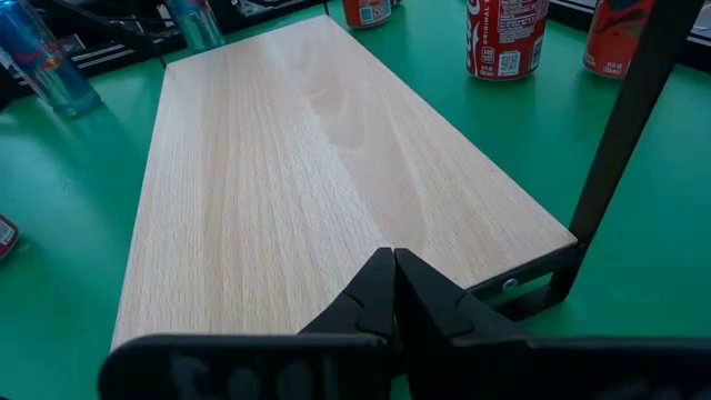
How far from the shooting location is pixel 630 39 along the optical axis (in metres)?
0.272

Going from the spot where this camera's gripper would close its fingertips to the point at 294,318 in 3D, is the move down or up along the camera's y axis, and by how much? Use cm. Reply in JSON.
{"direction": "down", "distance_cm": 2.8}

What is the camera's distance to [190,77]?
1.211 feet

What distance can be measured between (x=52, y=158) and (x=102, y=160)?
78mm

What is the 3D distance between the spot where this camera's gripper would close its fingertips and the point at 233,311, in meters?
0.083

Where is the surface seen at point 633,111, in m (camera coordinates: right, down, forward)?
(0.075, -0.025, 0.098)

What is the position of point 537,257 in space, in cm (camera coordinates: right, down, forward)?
(7.1, 2.2, 14.6)

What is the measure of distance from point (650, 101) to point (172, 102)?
0.349m

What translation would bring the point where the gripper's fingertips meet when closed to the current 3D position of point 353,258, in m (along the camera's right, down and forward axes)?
(-0.014, 0.006, 0.053)

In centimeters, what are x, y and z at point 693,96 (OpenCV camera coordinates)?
(25.5, -8.2, 27.4)

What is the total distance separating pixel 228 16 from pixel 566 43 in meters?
0.528

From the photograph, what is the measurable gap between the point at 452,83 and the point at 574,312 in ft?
0.808

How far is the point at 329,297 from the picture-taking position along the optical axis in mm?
149

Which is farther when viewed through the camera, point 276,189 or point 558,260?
point 276,189

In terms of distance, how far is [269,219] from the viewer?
0.190 metres

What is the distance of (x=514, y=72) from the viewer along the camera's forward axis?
0.322 meters

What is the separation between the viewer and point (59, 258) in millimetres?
271

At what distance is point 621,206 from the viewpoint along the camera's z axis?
0.212 m

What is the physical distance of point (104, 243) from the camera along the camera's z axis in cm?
27.4

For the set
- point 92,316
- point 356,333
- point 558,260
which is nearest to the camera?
point 356,333

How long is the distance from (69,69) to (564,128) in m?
0.562

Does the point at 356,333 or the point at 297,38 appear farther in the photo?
the point at 297,38

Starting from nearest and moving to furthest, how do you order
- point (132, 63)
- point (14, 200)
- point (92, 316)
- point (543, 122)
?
point (92, 316) < point (543, 122) < point (14, 200) < point (132, 63)

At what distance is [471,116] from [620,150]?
20.6 centimetres

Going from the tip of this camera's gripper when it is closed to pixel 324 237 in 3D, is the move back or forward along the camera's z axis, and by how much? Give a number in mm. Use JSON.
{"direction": "forward", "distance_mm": 65}

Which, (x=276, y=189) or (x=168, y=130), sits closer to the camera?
(x=276, y=189)

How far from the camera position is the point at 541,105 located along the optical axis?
30.0cm
